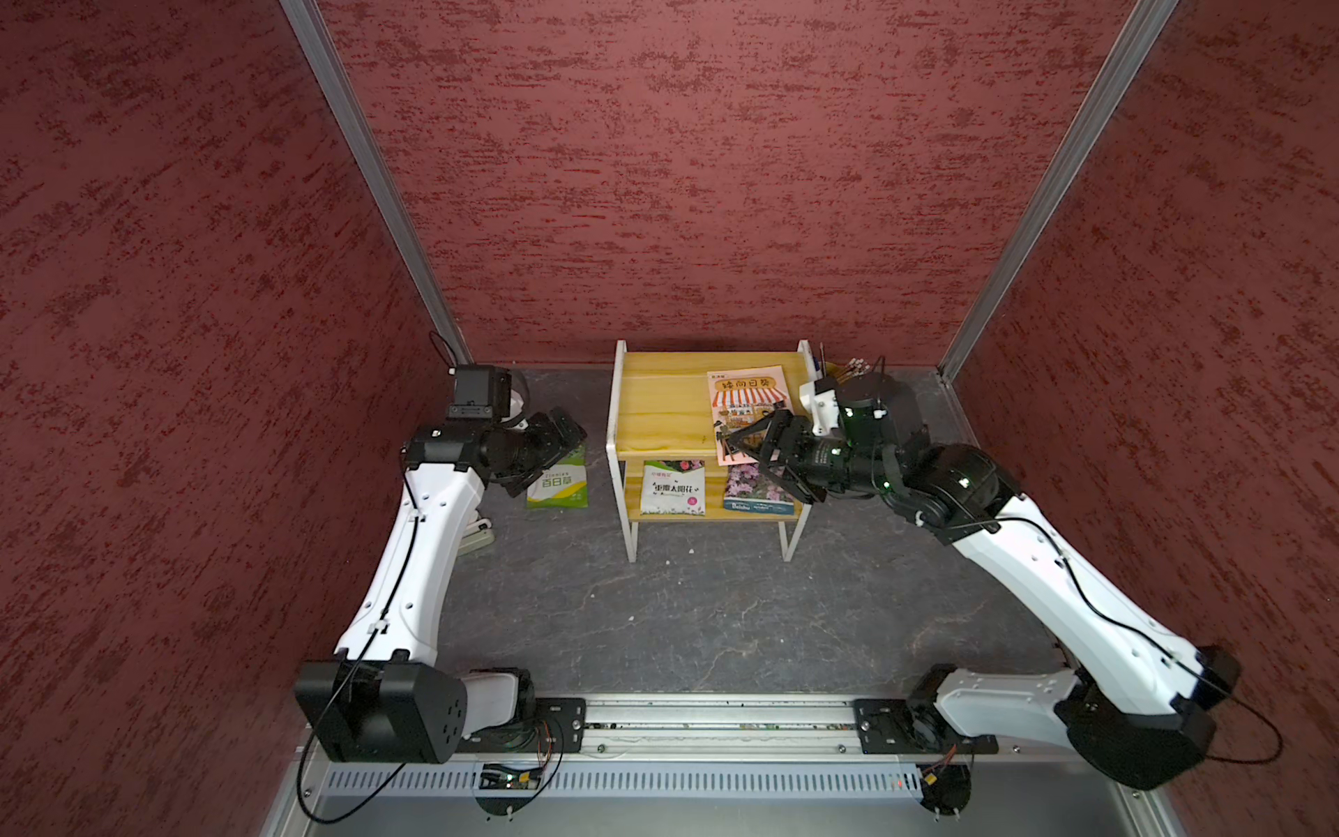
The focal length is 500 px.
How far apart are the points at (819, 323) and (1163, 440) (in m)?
0.635
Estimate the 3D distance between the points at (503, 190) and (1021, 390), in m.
1.080
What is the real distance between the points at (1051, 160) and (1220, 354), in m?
0.445
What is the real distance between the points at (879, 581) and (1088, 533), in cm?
34.9
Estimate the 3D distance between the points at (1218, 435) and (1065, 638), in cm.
44.4
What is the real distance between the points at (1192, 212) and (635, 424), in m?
0.803
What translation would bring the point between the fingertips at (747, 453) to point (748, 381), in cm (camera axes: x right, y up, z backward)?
1.2, 9.9, -8.6
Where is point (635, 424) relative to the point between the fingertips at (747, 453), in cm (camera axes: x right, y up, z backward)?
-15.1, 3.7, -4.0
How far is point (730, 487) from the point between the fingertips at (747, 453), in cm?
18.2
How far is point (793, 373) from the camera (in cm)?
76.6
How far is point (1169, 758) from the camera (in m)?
0.382
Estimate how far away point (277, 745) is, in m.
0.702
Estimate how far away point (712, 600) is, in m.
0.879
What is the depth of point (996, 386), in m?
1.096
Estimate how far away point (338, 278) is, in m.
0.816
